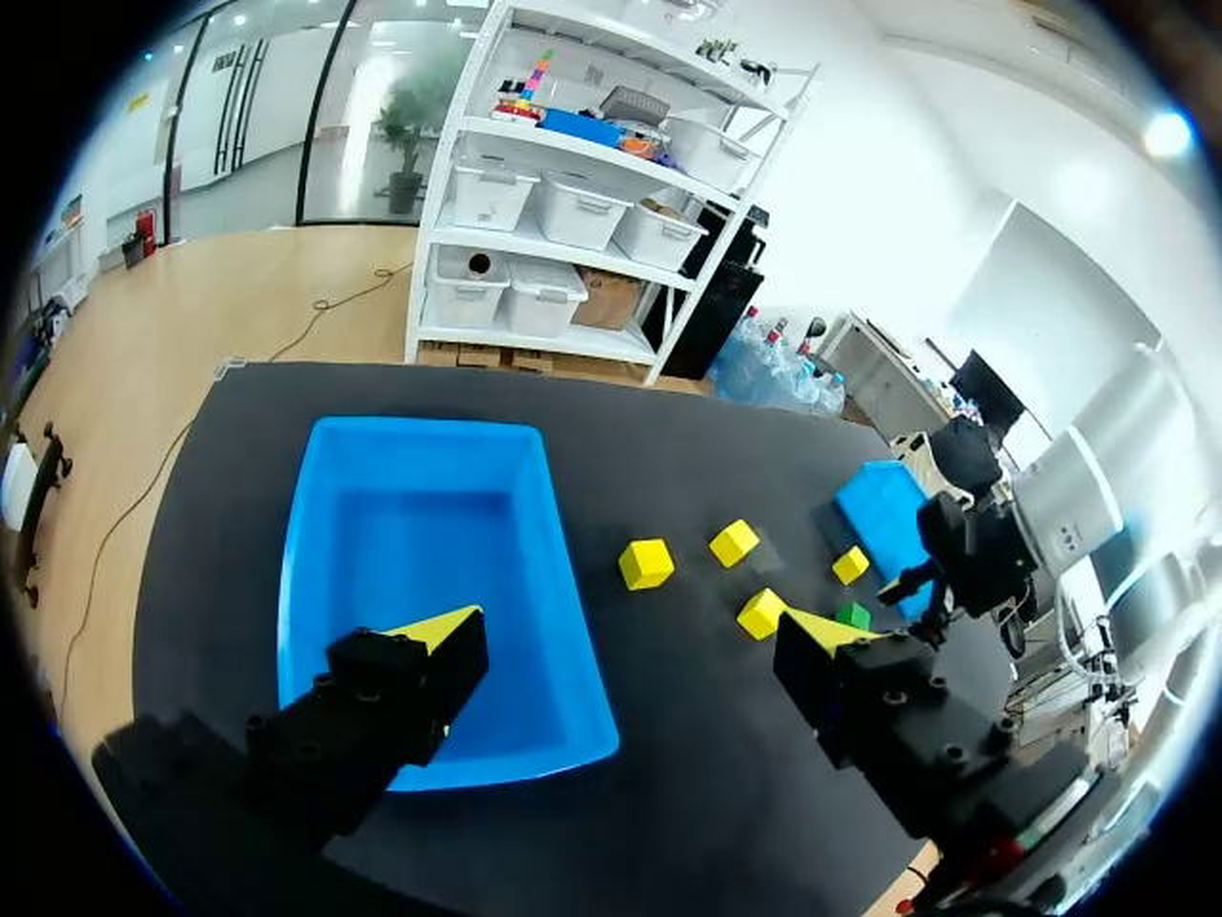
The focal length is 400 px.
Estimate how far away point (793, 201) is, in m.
1.872
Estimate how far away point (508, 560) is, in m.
0.288
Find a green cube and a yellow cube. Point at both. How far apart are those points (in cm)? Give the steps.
Green cube: pixel (854, 616), depth ≈ 35.4 cm
Yellow cube: pixel (646, 564), depth ≈ 30.6 cm
Gap across the image ≈ 23.7 cm
Depth gap = 35.4 − 30.6 = 4.8 cm
Total distance = √(gap across the image² + depth gap²) = √(23.7² + 4.8²) = 24.2 cm
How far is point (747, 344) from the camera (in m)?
1.906
